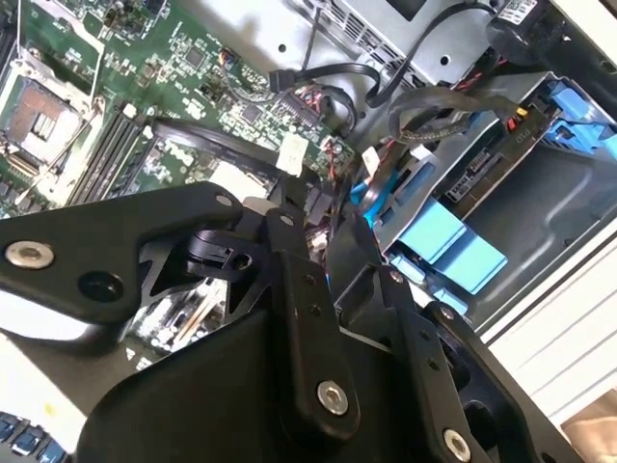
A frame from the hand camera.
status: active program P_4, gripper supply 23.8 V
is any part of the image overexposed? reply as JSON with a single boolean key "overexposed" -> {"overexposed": true}
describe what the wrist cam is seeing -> A black gripper is held over an open computer chassis with a green circuit board, dark cables and light blue plastic parts.
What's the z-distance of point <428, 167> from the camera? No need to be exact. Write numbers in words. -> Twenty-two centimetres.
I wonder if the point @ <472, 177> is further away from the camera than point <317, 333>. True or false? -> True.
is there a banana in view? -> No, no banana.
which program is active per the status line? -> The active program is P_4.
